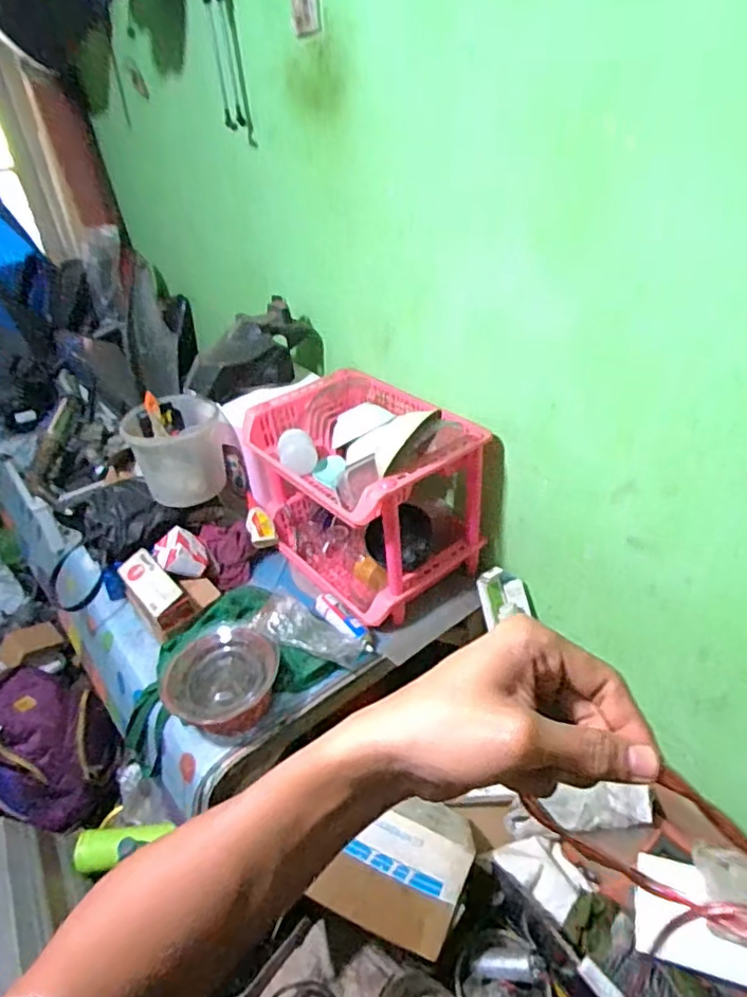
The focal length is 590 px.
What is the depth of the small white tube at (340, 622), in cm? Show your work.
Edge pixels: (316, 597), (372, 649)
Actual span ≈ 15.3 cm
Span in the image = √((372 − 316)² + (649 − 597)²) = 76 px
Depth = focal length × actual span ÷ span in the image = 590 × 15.3 ÷ 76 = 118.8 cm
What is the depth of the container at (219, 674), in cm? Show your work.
Edge pixels: (160, 680), (276, 680)
Actual span ≈ 20.9 cm
Span in the image = 276 − 160 = 116 px
Depth = focal length × actual span ÷ span in the image = 590 × 20.9 ÷ 116 = 106.3 cm
